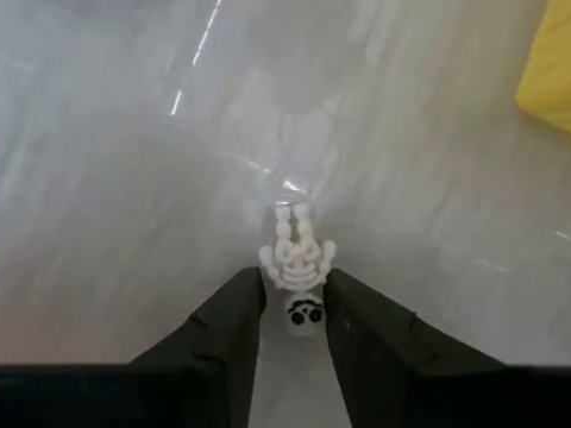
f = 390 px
Judge whether the tiny white skeleton seen at x=296, y=258 lies more than 0.2 m away from the camera. Write 1 for yes and 0 for no. 0
Judge whether the spot at pixel x=225, y=176 lies more than 0.06 m away from the camera. Write 1 for yes and 0 for no. 1
Judge whether the spot at pixel x=328, y=227 lies more than 0.07 m away from the camera. Write 1 for yes and 0 for no. 1
Judge whether the spot at pixel x=406, y=163 lies more than 0.3 m away from the camera. Write 1 for yes and 0 for no. 0
